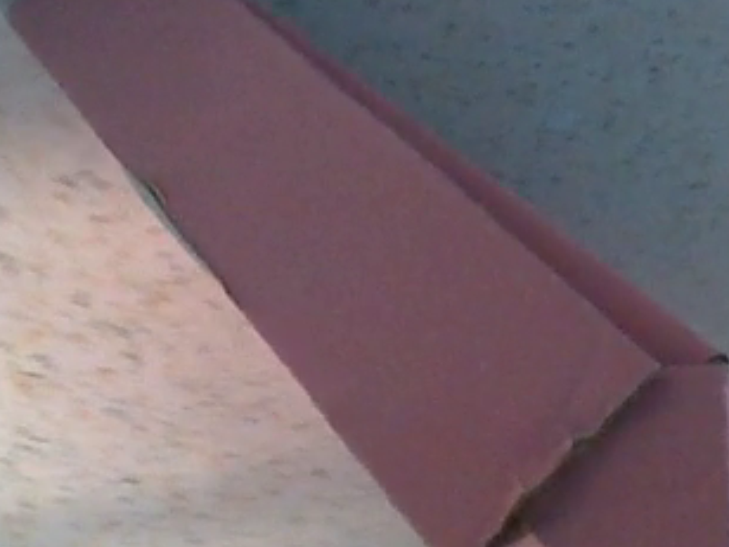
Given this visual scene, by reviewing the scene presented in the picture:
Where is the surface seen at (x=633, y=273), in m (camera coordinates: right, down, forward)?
(0.097, 0.000, 0.329)

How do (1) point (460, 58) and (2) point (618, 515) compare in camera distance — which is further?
(1) point (460, 58)

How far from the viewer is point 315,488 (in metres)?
0.311

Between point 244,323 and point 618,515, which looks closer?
point 618,515

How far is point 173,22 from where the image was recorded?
0.455 ft

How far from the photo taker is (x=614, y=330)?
0.298 ft

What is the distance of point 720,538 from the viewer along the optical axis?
8.6 cm

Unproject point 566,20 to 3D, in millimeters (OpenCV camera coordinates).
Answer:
(51, -62, 234)

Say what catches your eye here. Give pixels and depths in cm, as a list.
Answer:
- box [377, 282]: 10.6 cm

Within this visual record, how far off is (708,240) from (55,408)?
9.42 inches

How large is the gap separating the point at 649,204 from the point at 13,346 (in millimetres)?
202

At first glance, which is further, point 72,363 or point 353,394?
point 72,363

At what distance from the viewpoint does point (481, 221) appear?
101 mm

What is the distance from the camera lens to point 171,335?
23.2 cm

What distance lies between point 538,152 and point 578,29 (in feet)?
0.119

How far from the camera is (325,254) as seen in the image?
11.1cm

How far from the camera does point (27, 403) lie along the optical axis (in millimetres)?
222

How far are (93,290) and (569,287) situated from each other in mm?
143
